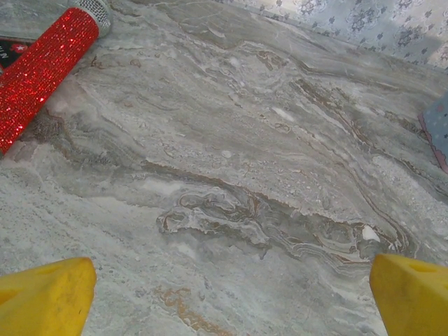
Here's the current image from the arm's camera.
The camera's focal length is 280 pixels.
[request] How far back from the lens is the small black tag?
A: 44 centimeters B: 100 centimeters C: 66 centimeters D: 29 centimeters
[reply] D
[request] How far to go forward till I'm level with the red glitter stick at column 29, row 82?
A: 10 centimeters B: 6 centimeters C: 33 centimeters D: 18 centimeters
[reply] D
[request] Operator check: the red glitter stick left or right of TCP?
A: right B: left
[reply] B
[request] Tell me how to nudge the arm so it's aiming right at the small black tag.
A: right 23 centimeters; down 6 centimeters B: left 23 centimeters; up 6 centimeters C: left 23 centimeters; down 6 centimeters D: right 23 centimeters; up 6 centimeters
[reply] B
